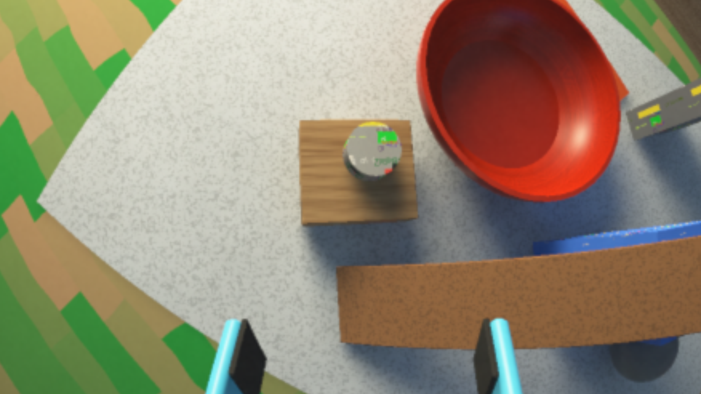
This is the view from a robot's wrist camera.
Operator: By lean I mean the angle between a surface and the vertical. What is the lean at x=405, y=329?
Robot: 49 deg
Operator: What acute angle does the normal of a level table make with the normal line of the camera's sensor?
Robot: 11 deg
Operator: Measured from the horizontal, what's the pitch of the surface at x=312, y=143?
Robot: 0 deg
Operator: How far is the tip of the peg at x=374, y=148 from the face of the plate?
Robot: 1.8 centimeters
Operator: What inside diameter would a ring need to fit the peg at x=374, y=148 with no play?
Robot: 3.0 centimeters
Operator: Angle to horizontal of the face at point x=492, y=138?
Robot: 0 deg
